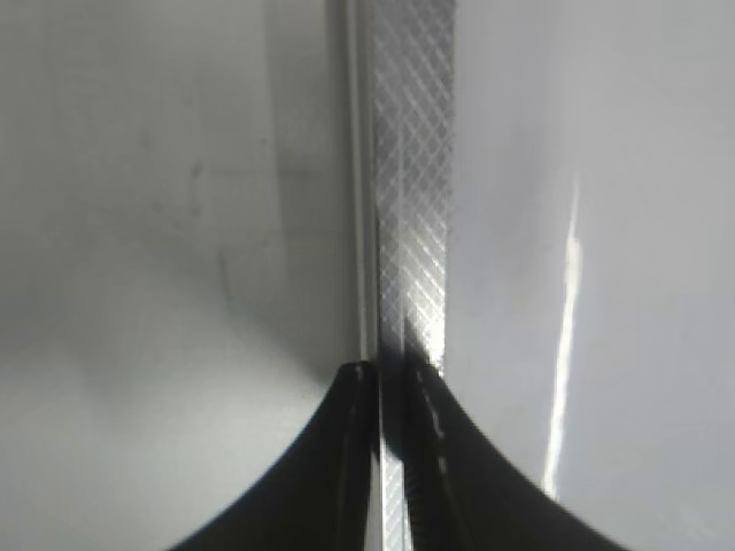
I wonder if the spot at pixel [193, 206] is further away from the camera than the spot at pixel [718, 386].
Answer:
no
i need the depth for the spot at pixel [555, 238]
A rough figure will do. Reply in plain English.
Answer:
The image puts the spot at pixel [555, 238] at a depth of 128 mm.
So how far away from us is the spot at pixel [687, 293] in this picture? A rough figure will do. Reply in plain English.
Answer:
In camera coordinates, the spot at pixel [687, 293] has a depth of 145 mm.
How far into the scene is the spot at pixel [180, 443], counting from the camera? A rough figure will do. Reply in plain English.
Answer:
Relative to the camera, the spot at pixel [180, 443] sits at a depth of 123 mm.
